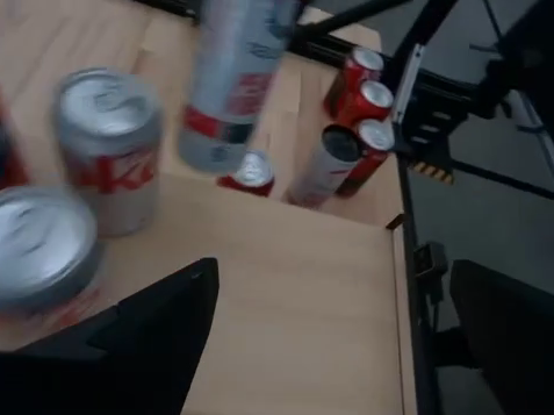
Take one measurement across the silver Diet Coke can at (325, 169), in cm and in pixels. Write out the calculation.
Physical span ≈ 4.9 cm
Endpoints: (309, 159), (343, 180)
Apparent span = √((343 - 309)² + (180 - 159)²) = 40 px
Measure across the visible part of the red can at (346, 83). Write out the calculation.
Physical span ≈ 12.8 cm
Endpoints: (323, 106), (376, 54)
Apparent span = √((376 - 323)² + (106 - 54)²) = 74 px
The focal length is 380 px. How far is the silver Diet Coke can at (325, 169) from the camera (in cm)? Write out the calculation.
Distance from the camera = focal length · physical span / apparent span = 380 · 4.9 / 40 = 46.6 cm
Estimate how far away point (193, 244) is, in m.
0.327
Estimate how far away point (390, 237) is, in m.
0.411
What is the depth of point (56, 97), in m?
0.212
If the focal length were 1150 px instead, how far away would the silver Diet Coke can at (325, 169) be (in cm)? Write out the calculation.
Distance from the camera = focal length · physical span / apparent span = 1150 · 4.9 / 40 = 140.9 cm
